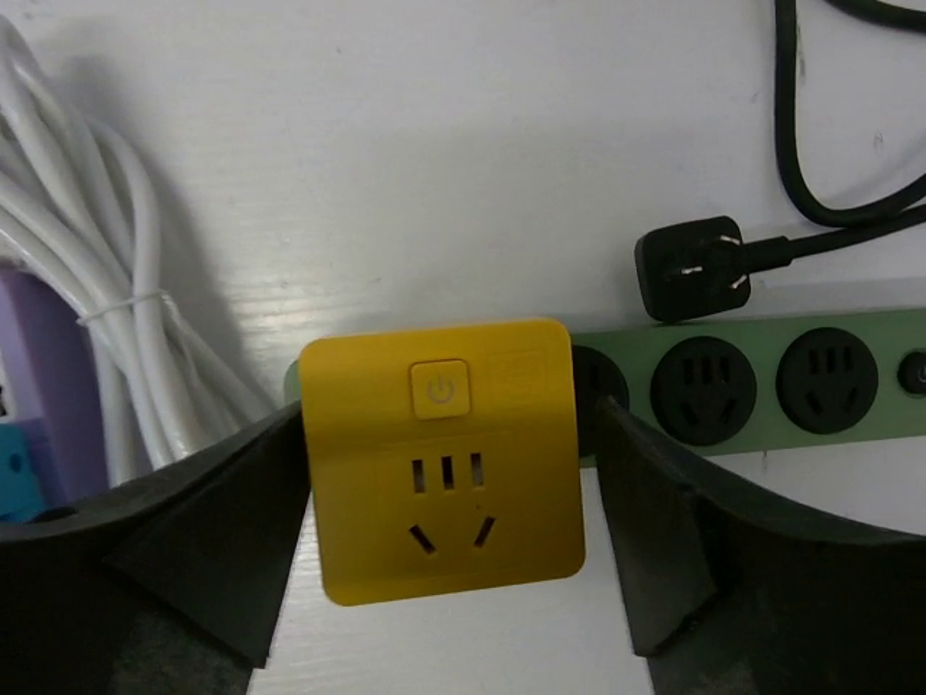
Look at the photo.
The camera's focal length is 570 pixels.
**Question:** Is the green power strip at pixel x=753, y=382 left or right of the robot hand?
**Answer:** right

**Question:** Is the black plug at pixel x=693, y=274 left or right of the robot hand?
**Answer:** right

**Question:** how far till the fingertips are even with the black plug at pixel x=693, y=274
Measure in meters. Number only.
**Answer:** 0.066

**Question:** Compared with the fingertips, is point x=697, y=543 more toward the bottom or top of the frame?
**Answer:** bottom

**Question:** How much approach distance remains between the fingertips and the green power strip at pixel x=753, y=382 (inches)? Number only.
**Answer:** 1.2

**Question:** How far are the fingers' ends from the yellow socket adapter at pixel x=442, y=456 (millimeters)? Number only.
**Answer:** 27

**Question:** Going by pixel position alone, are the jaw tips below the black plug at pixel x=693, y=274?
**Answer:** yes

